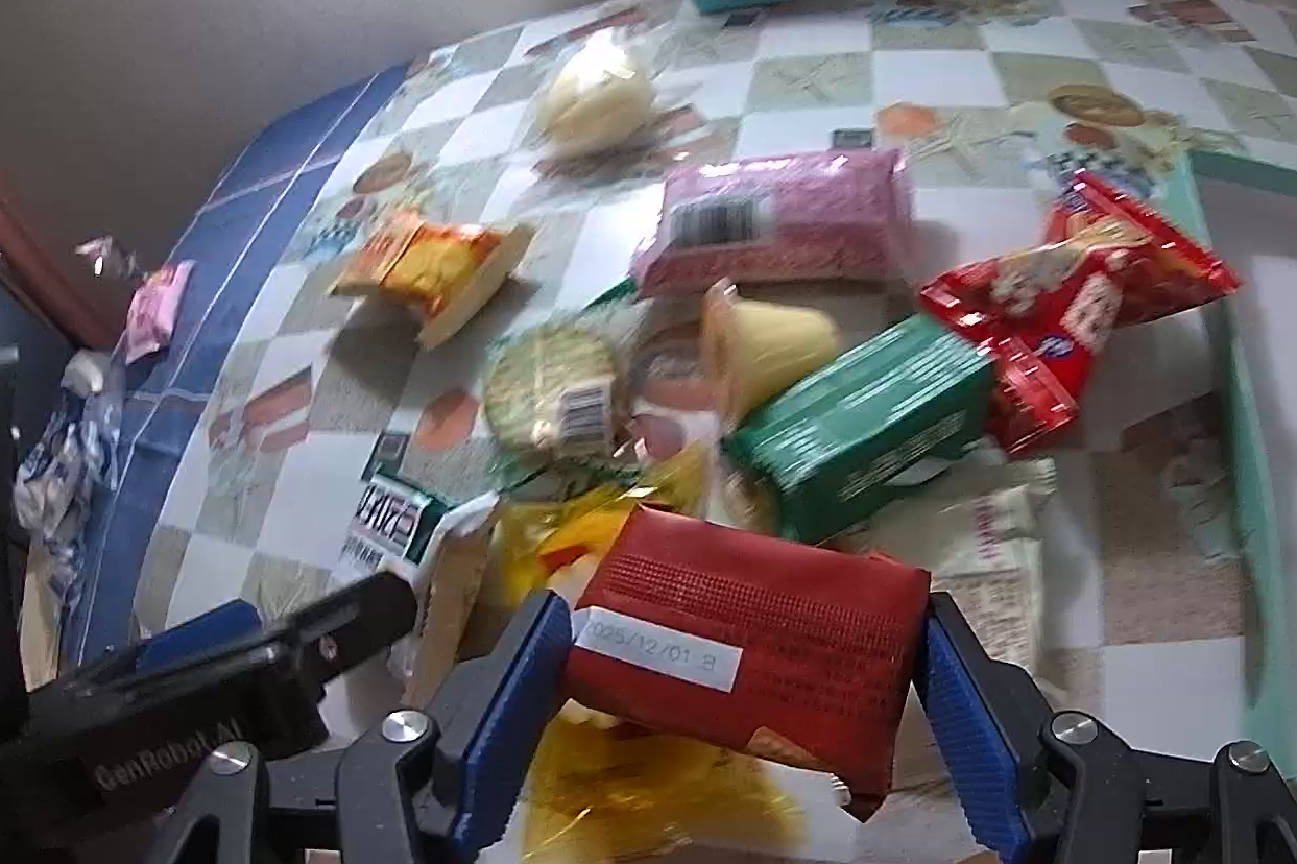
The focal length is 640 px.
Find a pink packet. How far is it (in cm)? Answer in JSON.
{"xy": [773, 215], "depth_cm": 21.2}
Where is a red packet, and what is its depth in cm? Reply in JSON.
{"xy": [750, 614], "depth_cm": 11.0}
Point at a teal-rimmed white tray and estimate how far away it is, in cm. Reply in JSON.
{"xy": [1242, 425], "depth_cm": 14.8}
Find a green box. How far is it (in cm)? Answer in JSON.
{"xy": [866, 425], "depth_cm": 16.1}
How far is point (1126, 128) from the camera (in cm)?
24.6
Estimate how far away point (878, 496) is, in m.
0.167
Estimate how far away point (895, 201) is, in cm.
21.4
